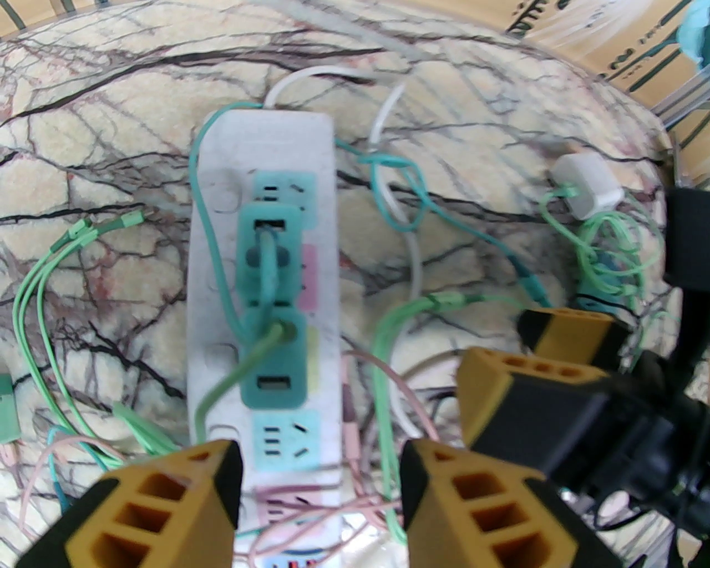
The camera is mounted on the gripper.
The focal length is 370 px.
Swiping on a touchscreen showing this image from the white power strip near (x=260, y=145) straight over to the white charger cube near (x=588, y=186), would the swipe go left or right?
Right.
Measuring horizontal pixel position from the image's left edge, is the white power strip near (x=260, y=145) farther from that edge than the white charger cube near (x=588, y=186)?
No.
